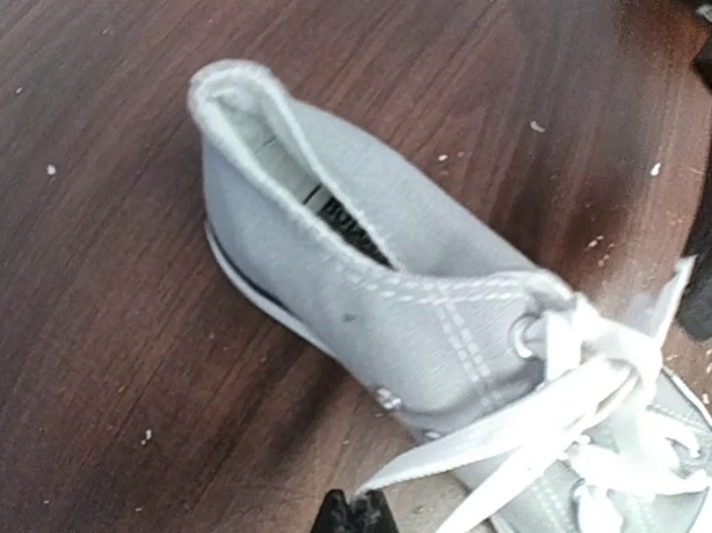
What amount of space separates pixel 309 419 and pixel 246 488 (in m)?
0.034

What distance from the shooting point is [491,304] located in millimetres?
103

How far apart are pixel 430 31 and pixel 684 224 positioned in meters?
0.153

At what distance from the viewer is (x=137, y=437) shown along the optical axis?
0.462 feet

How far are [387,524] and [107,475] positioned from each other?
0.380ft

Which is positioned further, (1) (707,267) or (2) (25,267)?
(2) (25,267)

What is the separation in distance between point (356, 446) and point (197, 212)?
0.101 metres

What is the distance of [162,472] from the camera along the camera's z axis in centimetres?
13.9

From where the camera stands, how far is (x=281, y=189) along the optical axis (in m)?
0.099

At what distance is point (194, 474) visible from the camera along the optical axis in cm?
14.0

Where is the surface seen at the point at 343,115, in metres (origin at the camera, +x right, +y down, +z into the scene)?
(-0.005, -0.060, 0.174)

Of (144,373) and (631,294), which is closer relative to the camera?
(144,373)

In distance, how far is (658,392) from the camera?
132mm

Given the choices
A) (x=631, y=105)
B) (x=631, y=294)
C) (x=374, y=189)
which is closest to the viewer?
(x=374, y=189)

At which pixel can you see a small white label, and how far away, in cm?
[311, 190], 11.3 cm

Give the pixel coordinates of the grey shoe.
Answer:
[433,308]

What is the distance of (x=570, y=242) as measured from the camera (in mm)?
173

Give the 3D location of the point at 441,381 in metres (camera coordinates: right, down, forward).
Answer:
(0.020, 0.027, 0.102)

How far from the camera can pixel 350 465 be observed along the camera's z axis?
0.147 metres
